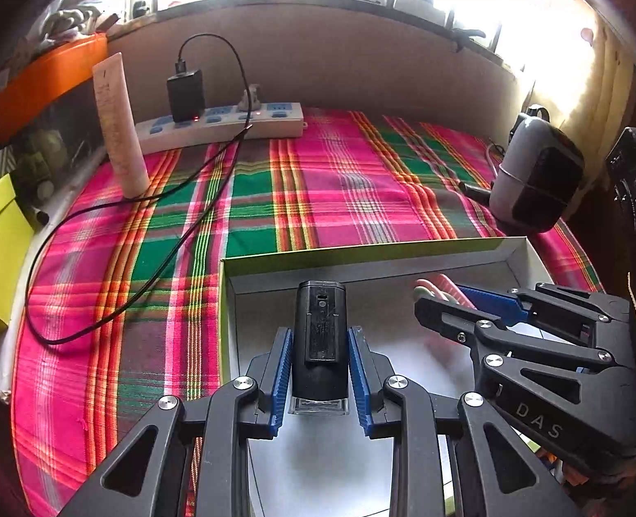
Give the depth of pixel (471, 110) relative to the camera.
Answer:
43.4 centimeters
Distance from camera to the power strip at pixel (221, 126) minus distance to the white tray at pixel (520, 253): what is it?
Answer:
8.3 centimeters
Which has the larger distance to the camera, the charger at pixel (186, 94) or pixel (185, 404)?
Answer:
the charger at pixel (186, 94)
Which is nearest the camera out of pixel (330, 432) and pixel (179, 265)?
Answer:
pixel (330, 432)
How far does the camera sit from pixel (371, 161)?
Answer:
26.6 centimeters
